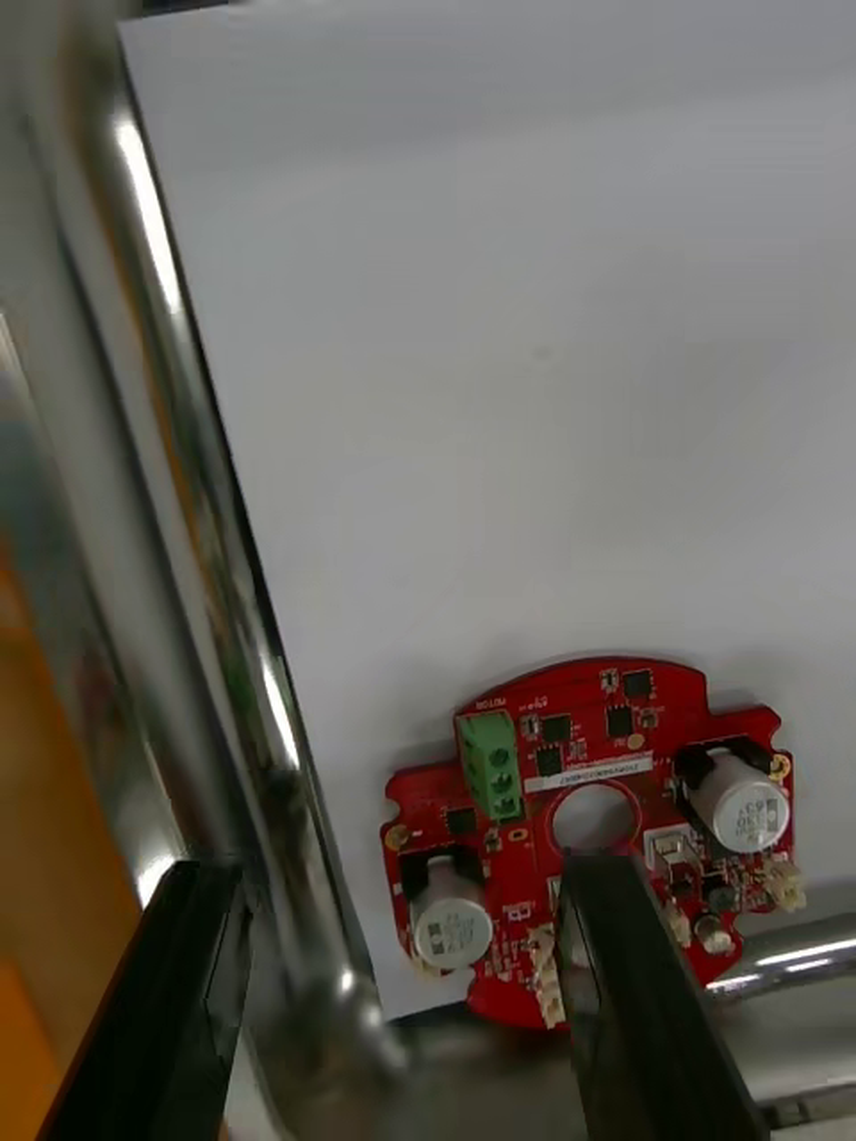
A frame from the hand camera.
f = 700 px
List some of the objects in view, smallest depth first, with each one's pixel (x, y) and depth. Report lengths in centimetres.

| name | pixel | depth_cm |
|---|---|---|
| white paper sheet | [528, 330] | 12.3 |
| red circuit board | [623, 724] | 14.6 |

